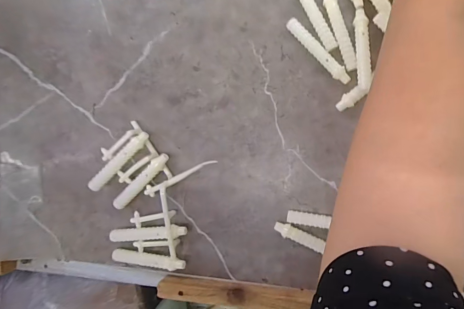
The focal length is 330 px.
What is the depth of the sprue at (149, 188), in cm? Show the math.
Edges: (148, 134), (111, 258)
Real size ≈ 15.6 cm
Size in pixels = √((148 − 111)² + (258 − 134)²) = 129 px
Depth = focal length × real size ÷ size in pixels = 330 × 15.6 ÷ 129 = 39.9 cm
